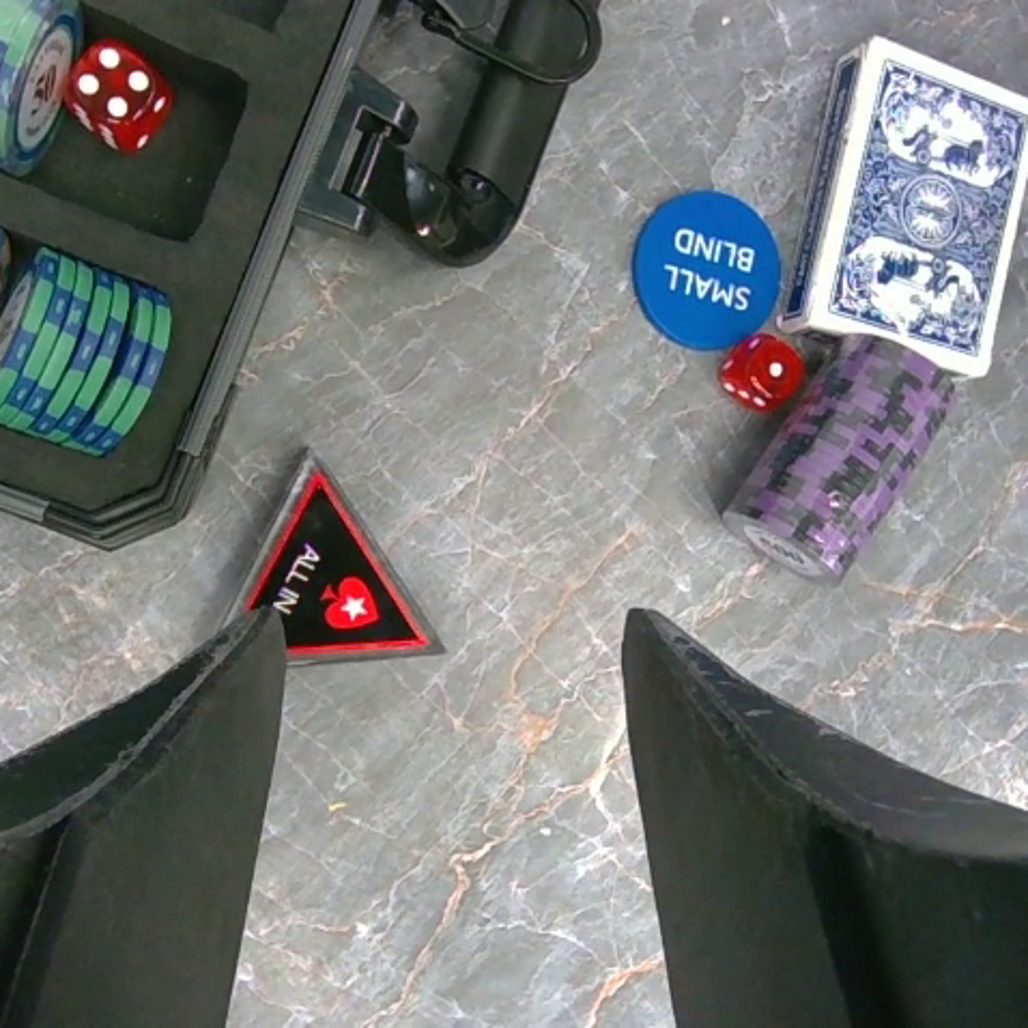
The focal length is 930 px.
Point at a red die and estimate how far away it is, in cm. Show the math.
Pixel: (119, 93)
Edges: (87, 126), (149, 64)
Size in pixels = √((149 − 87)² + (126 − 64)²) = 88 px
Actual size ≈ 2.0 cm
Depth = focal length × actual size ÷ size in pixels = 930 × 2.0 ÷ 88 = 21.1 cm
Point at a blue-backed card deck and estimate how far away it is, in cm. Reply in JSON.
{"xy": [912, 201], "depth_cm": 28.4}
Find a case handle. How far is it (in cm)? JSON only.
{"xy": [484, 127], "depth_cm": 25.0}
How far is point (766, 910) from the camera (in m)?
0.080
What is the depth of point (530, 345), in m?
0.278
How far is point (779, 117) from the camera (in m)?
0.293
